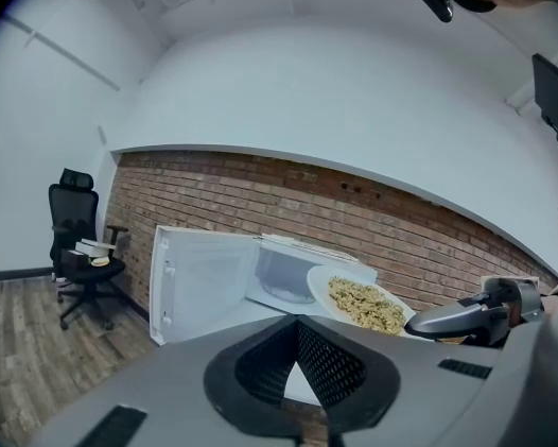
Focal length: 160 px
Who's farther from the camera here, the point at [218, 194] or the microwave at [278, 270]? Use a full sentence. Answer: Ranking the point at [218, 194] and the microwave at [278, 270] by depth, the farther comes out as the point at [218, 194].
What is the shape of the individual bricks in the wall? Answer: The individual bricks are rectangular.
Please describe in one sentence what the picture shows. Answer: The picture shows a gripper holding a white plate of food near an open white microwave, with a brick and white wall behind it and a black office chair to the left.
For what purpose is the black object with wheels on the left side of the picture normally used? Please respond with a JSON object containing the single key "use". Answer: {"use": "sitting"}
Depth check: is the point at [384, 138] in front of the point at [228, 267] from the camera's point of view? (yes/no) Answer: No
